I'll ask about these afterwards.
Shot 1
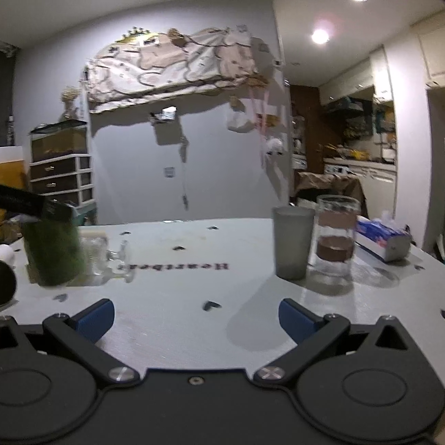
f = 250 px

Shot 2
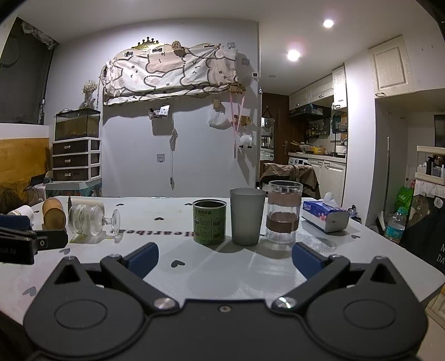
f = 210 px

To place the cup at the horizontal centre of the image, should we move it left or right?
right

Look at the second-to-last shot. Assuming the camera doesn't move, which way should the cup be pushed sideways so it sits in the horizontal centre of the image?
left

